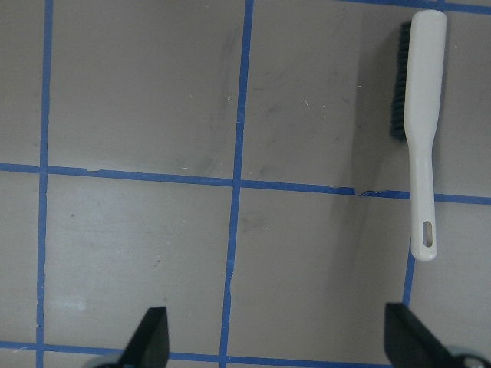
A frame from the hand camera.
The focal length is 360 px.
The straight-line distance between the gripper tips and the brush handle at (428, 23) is 38 cm.
